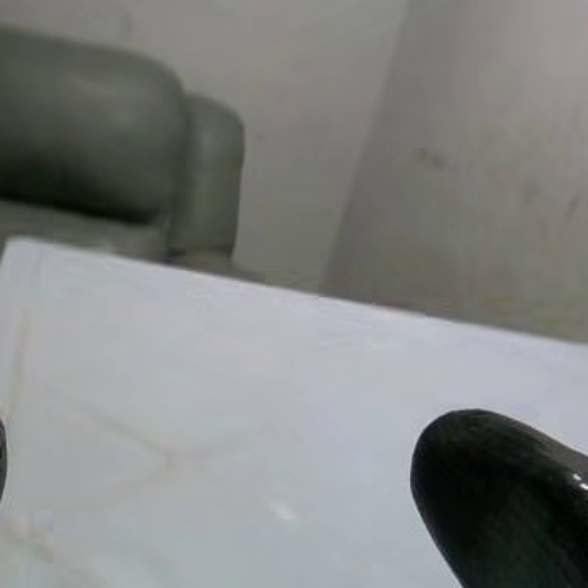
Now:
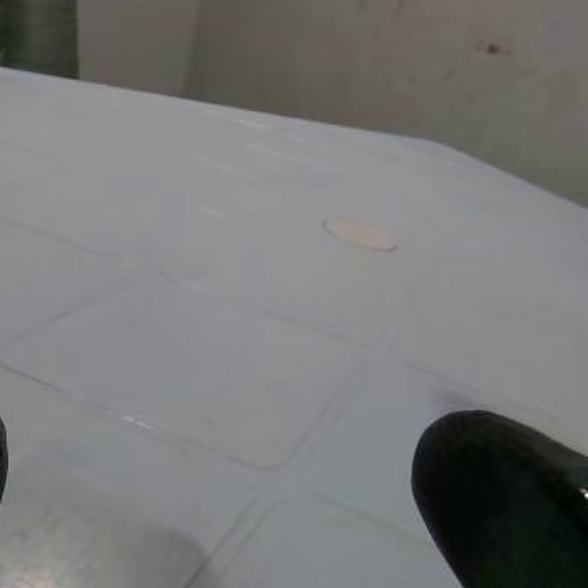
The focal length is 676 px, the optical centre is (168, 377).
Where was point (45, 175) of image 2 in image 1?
[261, 425]
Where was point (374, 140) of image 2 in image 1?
[550, 352]
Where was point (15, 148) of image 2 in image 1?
[228, 387]
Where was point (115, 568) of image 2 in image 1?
out of view
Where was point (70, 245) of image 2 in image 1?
[303, 530]
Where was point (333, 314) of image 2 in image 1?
out of view
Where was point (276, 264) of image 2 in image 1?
hidden
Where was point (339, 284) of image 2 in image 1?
hidden
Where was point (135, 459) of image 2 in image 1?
out of view
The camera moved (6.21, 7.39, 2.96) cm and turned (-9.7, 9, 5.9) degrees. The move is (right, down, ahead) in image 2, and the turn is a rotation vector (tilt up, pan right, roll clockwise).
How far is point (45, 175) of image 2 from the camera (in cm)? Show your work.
In image 1: (261, 425)
Lens distortion: small
Without the rotation = (261, 425) rotated by (9.7, -9, -5.9) degrees = (153, 306)
Disparity in y = 306 - 175 = 131 px
Pixels from centre = 306 - 377 = -71 px
Depth = (focal length * move down - pixels from centre * move ahead) / disparity = (676 * 7.39 - (-71) * 2.96) / 131 = (4995.64 - (-210.16)) / 131 = 5205.8 / 131 = 39.7 cm
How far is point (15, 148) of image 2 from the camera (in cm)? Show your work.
In image 1: (228, 387)
Lens distortion: small
Without the rotation = (228, 387) rotated by (9.7, -9, -5.9) degrees = (116, 271)
Disparity in y = 271 - 148 = 123 px
Pixels from centre = 271 - 377 = -106 px
Depth = (focal length * move down - pixels from centre * move ahead) / disparity = (676 * 7.39 - (-106) * 2.96) / 123 = (4995.64 - (-313.76)) / 123 = 5309.4 / 123 = 43.2 cm
